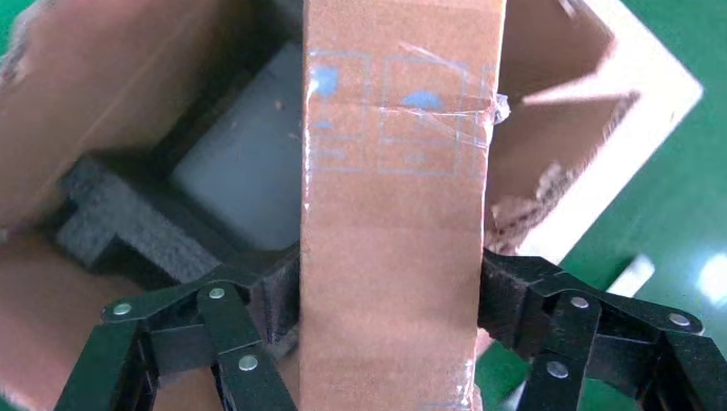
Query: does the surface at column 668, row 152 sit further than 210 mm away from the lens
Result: yes
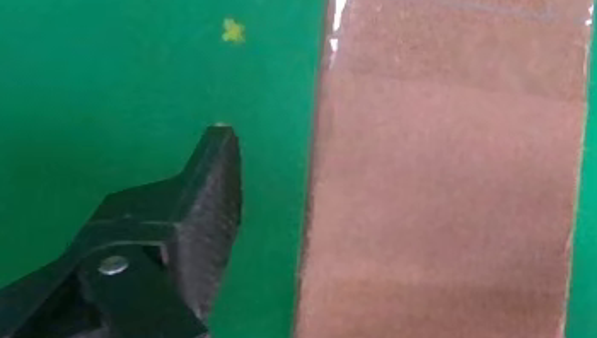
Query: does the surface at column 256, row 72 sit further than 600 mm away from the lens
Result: no
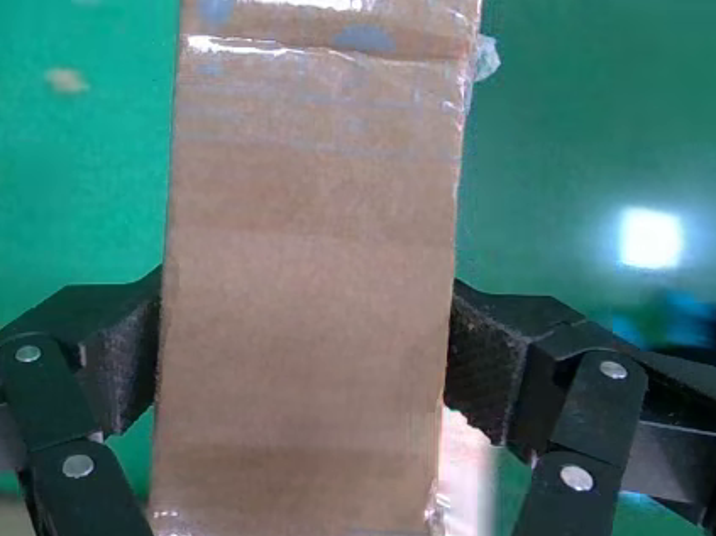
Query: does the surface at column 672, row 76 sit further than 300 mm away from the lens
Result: yes
